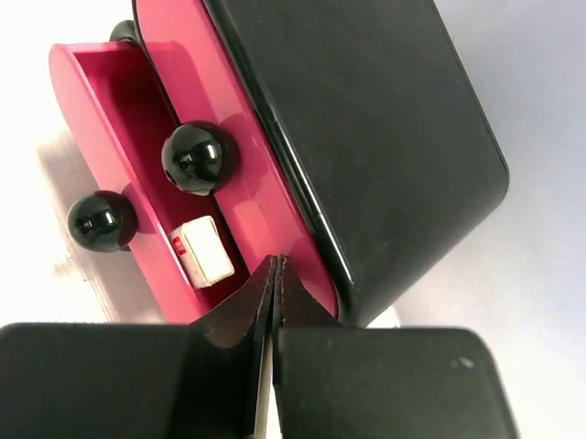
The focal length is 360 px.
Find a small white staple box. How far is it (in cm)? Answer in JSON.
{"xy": [200, 251], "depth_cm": 16.2}
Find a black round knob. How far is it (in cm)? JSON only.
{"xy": [103, 223], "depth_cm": 16.5}
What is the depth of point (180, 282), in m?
0.165
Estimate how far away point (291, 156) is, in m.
0.133
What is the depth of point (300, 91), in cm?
14.3
